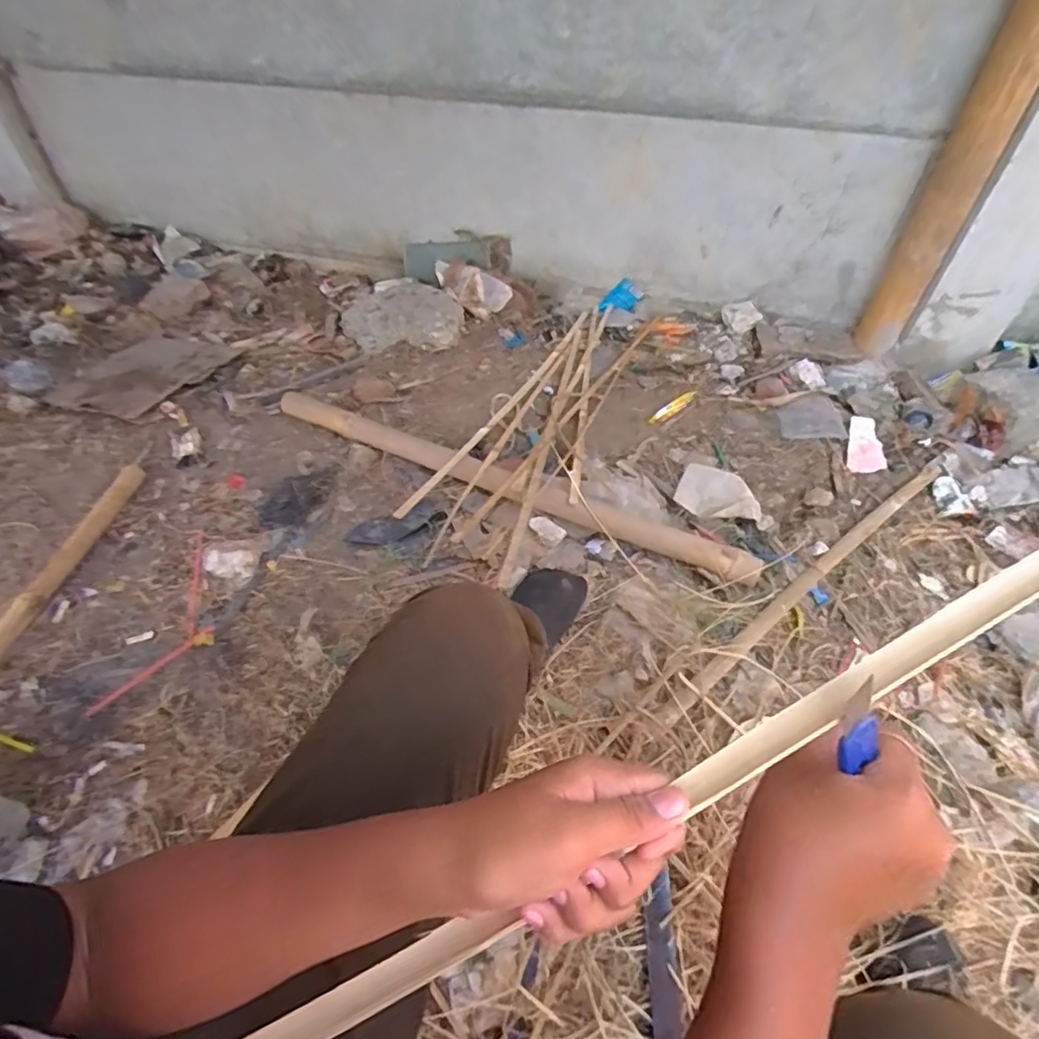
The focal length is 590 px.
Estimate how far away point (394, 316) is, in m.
1.399
